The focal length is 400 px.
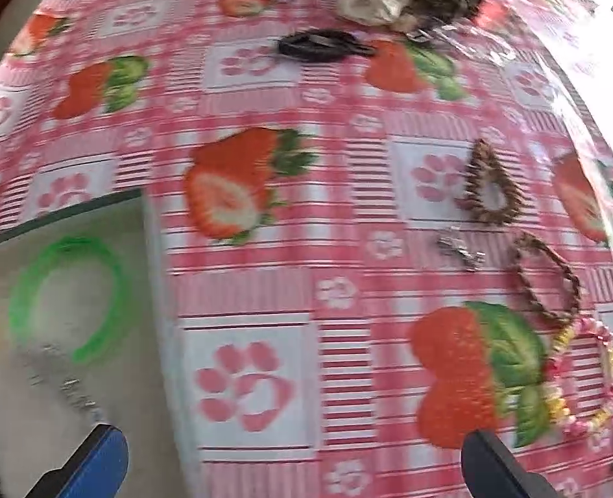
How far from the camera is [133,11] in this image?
1.162 feet

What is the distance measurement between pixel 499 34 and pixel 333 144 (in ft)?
0.870

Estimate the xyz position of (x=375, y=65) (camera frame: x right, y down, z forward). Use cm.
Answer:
(5.6, -15.1, 30.0)

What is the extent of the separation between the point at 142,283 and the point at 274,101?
158mm

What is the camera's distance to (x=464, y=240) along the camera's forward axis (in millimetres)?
228

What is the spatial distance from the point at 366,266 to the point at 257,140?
0.365 feet

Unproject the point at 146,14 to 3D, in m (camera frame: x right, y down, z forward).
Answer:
(-0.163, -0.256, 0.349)

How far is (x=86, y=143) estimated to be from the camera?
260mm

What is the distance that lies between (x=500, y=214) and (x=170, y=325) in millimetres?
197

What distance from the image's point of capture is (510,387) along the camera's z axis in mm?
188

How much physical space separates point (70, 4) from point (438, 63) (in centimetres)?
43.5

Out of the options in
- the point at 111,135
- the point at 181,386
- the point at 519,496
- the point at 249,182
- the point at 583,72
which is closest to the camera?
the point at 519,496

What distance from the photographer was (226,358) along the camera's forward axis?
19.3 cm

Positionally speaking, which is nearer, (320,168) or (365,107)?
(320,168)

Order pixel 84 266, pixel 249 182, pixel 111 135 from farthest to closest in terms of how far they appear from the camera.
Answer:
pixel 111 135
pixel 249 182
pixel 84 266

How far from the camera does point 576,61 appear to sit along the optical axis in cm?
34.4

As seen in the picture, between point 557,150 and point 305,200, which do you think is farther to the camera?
point 557,150

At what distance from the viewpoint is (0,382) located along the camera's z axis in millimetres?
175

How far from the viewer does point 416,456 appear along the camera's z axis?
17.2cm

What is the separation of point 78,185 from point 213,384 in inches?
6.65

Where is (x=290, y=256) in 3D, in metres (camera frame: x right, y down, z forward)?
(-0.009, 0.004, 0.219)

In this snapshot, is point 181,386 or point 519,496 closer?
point 519,496

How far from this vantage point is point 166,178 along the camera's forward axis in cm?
24.3
